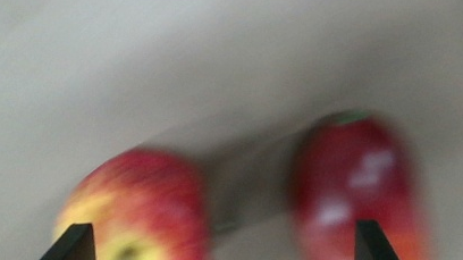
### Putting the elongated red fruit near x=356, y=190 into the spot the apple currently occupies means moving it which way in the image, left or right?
left

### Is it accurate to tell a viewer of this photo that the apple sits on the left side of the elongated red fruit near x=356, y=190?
yes

